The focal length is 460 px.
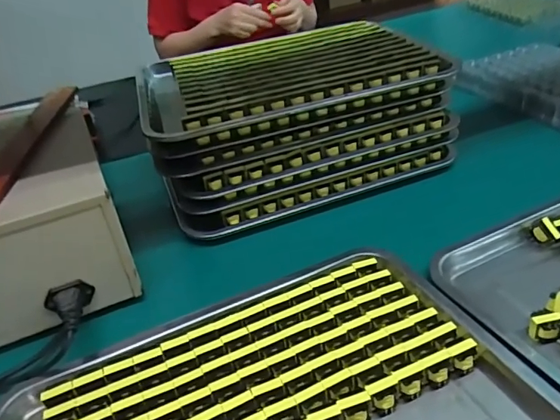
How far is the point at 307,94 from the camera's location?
1.776 ft

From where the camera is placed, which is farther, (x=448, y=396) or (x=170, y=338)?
(x=170, y=338)

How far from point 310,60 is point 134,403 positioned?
0.48 m

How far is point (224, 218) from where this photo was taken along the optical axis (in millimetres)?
575

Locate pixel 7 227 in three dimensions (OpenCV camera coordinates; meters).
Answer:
(-0.233, 0.015, 0.395)

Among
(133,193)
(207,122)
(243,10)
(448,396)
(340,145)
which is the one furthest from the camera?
(243,10)

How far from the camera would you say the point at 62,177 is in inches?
17.60

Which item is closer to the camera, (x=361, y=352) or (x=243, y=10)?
(x=361, y=352)

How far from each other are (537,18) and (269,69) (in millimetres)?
835

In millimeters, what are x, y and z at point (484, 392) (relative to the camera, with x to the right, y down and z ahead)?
(156, 139, 357)

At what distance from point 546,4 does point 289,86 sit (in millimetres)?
986

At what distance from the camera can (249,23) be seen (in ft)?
3.65

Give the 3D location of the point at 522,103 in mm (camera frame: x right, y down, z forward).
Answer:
(387, -170, 747)

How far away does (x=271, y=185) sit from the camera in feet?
1.93

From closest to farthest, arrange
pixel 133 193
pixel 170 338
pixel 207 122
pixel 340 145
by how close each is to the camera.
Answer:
pixel 170 338
pixel 207 122
pixel 340 145
pixel 133 193

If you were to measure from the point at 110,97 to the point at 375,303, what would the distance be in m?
0.82

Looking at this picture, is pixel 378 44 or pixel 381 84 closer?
pixel 381 84

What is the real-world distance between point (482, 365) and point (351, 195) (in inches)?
11.58

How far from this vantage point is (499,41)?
115.2cm

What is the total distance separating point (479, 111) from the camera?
79.2 cm

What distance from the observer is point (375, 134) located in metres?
0.59

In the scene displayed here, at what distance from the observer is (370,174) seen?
624 mm

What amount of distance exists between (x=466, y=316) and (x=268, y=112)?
30.0 cm
